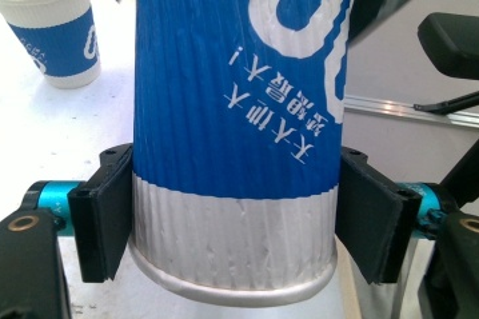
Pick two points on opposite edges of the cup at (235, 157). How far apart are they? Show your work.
Physical span ≈ 5.9 cm
Endpoints: (133, 155), (339, 160)
Apparent span = √((339 - 133)² + (160 - 155)²) = 206 px
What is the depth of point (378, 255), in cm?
7.6
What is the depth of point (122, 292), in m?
0.178
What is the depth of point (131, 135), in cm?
25.6
